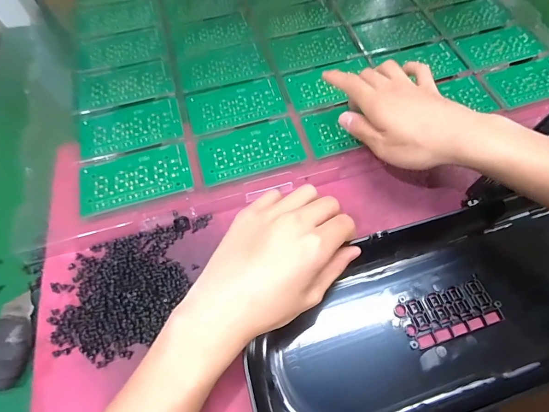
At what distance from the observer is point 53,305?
0.32 m

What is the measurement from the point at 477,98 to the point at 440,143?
6.90 inches

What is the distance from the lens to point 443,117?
276 mm

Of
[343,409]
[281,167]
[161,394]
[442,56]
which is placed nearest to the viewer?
[161,394]

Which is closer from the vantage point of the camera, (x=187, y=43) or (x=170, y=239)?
(x=170, y=239)

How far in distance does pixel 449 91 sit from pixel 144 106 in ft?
1.16

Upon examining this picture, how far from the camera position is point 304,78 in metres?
0.42

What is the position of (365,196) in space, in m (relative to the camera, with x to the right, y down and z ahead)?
(0.093, -0.010, 0.349)

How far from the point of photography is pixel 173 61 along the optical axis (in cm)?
44.8

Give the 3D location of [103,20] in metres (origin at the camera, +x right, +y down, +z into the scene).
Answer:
(-0.224, -0.247, 0.491)

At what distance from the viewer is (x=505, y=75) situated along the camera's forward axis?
1.323ft

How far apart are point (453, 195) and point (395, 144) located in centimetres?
10.5

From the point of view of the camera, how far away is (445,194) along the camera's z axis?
34.6 cm

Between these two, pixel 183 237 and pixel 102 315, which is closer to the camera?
pixel 102 315

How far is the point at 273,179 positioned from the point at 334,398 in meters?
0.20

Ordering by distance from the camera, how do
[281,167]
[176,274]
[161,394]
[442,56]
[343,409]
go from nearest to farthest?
[161,394] → [343,409] → [176,274] → [281,167] → [442,56]

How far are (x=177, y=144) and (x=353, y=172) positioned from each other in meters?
0.19

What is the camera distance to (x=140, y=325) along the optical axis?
0.972 feet

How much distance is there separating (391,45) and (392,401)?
411 millimetres

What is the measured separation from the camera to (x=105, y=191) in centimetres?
35.6

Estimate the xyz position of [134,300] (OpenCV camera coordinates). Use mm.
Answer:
(-114, 78, 303)

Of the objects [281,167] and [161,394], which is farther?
[281,167]

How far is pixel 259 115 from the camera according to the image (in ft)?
1.30
